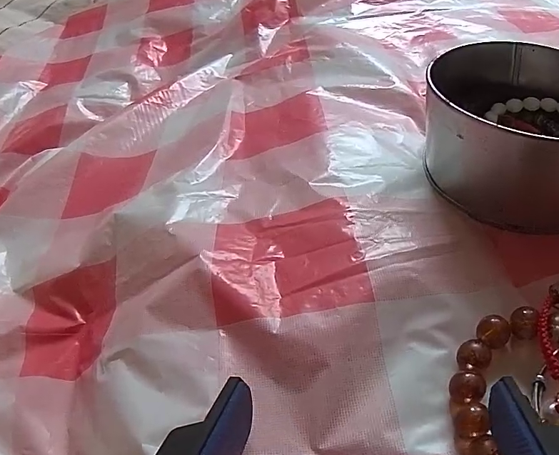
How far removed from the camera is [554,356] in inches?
4.44

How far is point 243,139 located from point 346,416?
16.4cm

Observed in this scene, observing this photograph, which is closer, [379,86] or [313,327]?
[313,327]

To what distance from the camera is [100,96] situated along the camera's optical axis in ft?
1.192

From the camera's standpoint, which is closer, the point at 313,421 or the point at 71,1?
the point at 313,421

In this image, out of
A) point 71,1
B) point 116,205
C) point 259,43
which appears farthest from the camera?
point 71,1

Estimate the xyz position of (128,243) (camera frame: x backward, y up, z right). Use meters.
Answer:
(-0.194, -0.006, -0.070)

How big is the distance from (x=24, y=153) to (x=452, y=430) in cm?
34.7

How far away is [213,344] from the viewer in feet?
0.477

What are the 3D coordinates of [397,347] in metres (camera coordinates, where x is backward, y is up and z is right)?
(-0.134, -0.038, 0.037)

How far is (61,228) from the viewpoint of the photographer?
9.29 inches

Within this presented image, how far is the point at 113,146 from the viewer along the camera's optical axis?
28.6cm

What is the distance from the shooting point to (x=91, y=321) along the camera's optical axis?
187 millimetres

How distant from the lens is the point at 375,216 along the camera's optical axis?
6.89 inches

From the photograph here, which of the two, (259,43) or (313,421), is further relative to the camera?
(259,43)

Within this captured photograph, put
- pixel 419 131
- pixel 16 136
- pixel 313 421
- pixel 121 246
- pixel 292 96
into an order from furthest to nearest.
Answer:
1. pixel 16 136
2. pixel 292 96
3. pixel 419 131
4. pixel 121 246
5. pixel 313 421

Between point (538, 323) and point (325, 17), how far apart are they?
1.083 feet

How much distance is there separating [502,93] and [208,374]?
0.201 metres

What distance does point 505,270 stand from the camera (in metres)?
0.148

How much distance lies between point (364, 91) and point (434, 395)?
19.1 cm

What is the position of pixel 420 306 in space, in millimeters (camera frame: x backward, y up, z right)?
(-142, -27, 47)

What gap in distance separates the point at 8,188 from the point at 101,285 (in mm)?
141

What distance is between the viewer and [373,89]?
256 mm
